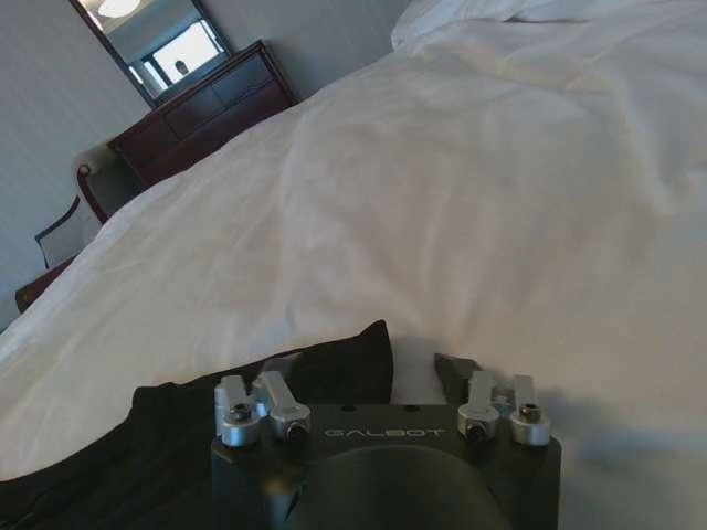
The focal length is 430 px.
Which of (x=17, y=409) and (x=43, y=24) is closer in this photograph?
(x=17, y=409)

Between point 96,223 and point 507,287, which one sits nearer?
point 507,287

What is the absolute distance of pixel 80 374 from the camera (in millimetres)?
382

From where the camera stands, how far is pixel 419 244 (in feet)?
0.908

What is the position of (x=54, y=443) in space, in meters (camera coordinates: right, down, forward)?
(-0.212, 0.126, 0.309)

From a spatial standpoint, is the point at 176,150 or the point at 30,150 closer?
the point at 176,150

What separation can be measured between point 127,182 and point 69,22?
3.465 feet

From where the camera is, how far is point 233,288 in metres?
0.364

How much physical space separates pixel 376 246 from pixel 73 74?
3.456 m

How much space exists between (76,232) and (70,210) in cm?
17.4

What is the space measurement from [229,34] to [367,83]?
103.94 inches

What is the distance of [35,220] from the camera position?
10.875 feet

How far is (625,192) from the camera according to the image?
220 mm

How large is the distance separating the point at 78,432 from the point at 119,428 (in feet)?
0.205

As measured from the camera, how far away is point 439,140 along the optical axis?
0.381 m

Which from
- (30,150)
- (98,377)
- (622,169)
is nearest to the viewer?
(622,169)

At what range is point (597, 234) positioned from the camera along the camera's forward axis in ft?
0.686

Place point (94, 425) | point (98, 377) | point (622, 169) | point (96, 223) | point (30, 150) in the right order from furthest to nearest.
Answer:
point (30, 150)
point (96, 223)
point (98, 377)
point (94, 425)
point (622, 169)

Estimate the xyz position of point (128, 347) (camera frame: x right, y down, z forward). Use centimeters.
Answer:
(-19.2, 6.9, 37.6)

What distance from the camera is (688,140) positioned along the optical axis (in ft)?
0.717

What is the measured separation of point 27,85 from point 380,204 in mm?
3577

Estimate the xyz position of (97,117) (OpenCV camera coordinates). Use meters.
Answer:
(-1.775, -1.069, 3.032)

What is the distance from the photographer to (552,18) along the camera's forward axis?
0.523 metres
